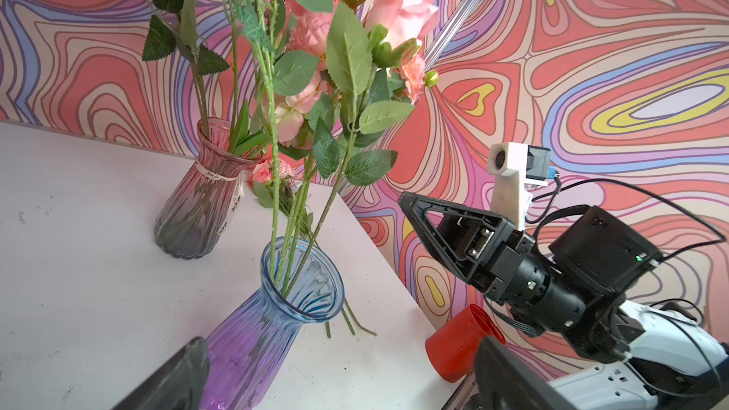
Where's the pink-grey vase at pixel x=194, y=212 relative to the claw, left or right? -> Left.
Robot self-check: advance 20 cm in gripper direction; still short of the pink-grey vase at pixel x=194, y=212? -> Yes.
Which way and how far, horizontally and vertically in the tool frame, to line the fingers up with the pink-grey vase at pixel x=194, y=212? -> 22.7 cm to the left / 12.2 cm down.
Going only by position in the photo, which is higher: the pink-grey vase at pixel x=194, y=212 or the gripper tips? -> The pink-grey vase at pixel x=194, y=212.
